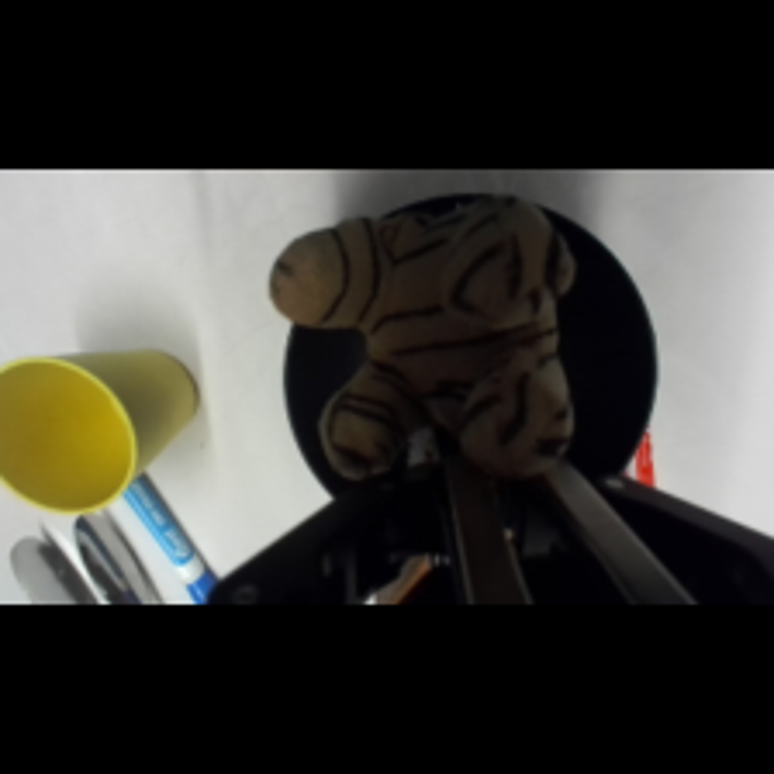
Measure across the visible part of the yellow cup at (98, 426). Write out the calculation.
True size ~ 7.7 cm
Edges: (98, 354), (98, 509)
Apparent size = 509 - 354 = 155 px
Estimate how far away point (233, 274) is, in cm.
25.0
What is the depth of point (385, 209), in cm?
23.6
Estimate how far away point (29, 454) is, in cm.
21.6
